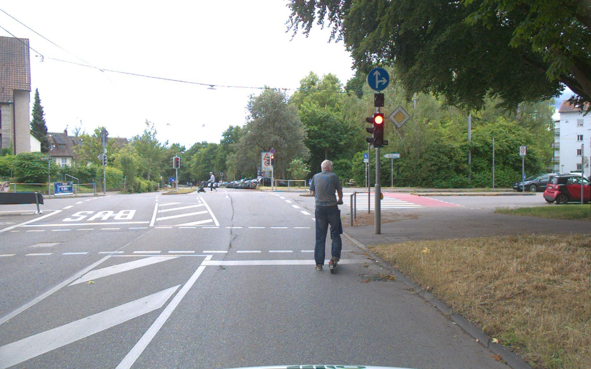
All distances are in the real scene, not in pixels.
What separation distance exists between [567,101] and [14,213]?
2122 cm

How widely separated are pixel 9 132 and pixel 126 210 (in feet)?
91.3

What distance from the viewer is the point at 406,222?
1652cm

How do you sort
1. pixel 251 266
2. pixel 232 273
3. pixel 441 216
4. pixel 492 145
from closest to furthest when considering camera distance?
1. pixel 232 273
2. pixel 251 266
3. pixel 441 216
4. pixel 492 145

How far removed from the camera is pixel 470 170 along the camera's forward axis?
44.3 meters

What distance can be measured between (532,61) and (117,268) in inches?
529

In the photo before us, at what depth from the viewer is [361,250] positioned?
35.7 feet

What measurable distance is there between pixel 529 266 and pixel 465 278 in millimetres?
876

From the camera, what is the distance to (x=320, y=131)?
61829mm

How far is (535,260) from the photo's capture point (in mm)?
7125

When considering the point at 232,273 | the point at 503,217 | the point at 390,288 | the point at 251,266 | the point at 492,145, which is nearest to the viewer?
the point at 390,288

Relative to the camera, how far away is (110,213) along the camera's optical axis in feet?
66.3

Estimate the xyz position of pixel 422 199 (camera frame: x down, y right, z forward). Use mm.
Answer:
(992, 7234, 29499)

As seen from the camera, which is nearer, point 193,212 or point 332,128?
point 193,212

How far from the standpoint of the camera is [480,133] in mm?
44774

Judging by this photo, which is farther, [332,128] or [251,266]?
[332,128]

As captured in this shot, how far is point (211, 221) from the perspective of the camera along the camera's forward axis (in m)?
17.1

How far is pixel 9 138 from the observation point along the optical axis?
4274 centimetres

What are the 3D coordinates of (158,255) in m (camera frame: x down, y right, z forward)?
(1.41, -2.84, 9.99)

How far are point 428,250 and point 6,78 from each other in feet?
156

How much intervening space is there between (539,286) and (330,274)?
345cm

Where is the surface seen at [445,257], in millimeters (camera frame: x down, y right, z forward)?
(1151, 2290, 7852)

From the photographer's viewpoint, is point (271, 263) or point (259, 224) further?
point (259, 224)
